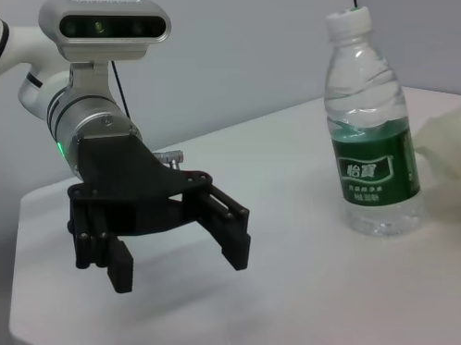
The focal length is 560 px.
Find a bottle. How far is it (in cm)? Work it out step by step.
Pixel: (370, 142)
Opposite edges: (346, 11), (390, 235)
Size in the image = √((390 - 346)² + (235 - 11)²) = 228 px
Actual size ≈ 17.7 cm
Distance = focal length × actual size / size in the image = 560 × 17.7 / 228 = 43.5 cm
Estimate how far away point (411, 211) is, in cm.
43.7
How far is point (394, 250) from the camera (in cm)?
42.5
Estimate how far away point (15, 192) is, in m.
0.853
